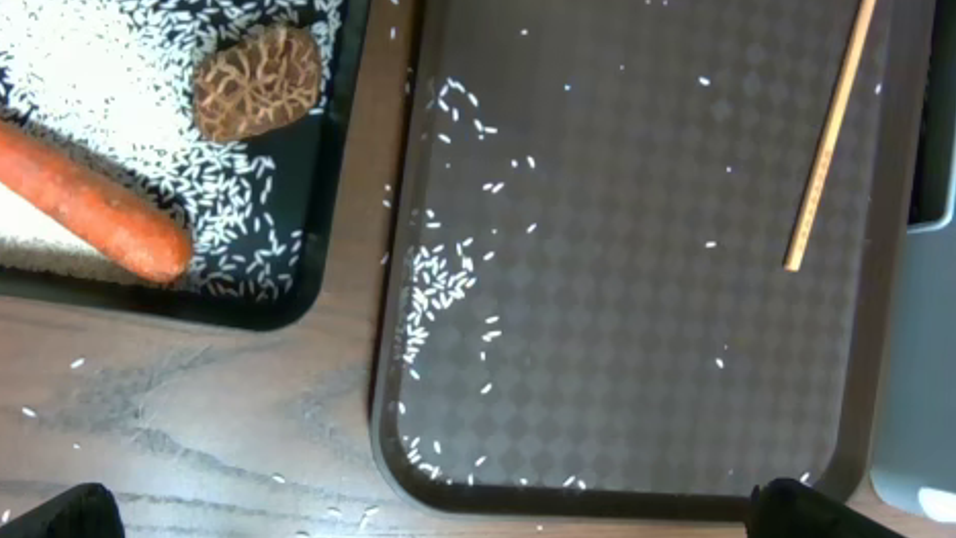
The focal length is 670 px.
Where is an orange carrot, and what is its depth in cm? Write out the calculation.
Pixel: (101, 211)
Opposite edges: (22, 195), (54, 147)
Apparent span = √((54 - 22)² + (195 - 147)²) = 58 px
Physical span ≈ 2.4 cm
Distance from the camera = focal length × physical span / apparent span = 670 × 2.4 / 58 = 27.7 cm
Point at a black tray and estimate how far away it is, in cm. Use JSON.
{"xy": [684, 11], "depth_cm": 36.3}
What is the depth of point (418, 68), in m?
0.328
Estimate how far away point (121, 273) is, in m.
0.298
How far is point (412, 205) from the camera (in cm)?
33.1
